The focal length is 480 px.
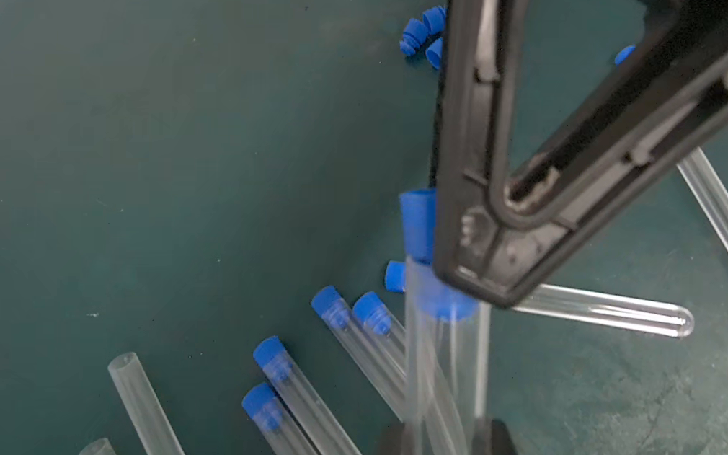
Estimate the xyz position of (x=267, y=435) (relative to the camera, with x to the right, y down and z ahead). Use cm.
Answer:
(-4.7, 10.1, 27.5)

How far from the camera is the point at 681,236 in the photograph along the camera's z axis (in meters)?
0.23

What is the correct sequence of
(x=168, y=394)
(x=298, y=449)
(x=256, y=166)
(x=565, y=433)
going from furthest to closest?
(x=256, y=166) → (x=168, y=394) → (x=298, y=449) → (x=565, y=433)

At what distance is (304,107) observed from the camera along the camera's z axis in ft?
1.08

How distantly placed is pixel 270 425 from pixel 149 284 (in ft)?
0.39

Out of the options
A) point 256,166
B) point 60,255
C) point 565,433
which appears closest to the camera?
point 565,433

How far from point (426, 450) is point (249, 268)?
0.24m

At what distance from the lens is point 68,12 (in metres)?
0.43

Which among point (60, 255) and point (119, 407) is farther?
point (60, 255)

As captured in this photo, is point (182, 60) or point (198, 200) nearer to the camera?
point (198, 200)

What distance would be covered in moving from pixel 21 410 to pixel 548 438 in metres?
0.30

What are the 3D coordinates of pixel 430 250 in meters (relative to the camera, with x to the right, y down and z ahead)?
(0.012, 0.003, 0.080)

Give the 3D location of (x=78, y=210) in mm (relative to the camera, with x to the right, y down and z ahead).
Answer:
(-188, -13, 363)

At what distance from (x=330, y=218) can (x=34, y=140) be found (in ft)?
0.80

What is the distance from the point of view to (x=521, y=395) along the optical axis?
0.24 meters

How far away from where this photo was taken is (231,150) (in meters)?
0.34

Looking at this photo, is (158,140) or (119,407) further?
(158,140)

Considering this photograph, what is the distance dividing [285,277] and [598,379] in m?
0.18

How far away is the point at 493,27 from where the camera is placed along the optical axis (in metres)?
0.06

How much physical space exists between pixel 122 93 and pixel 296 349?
0.761ft

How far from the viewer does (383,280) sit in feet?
0.91

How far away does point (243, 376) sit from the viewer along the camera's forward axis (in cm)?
29.0

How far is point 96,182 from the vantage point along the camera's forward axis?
366mm
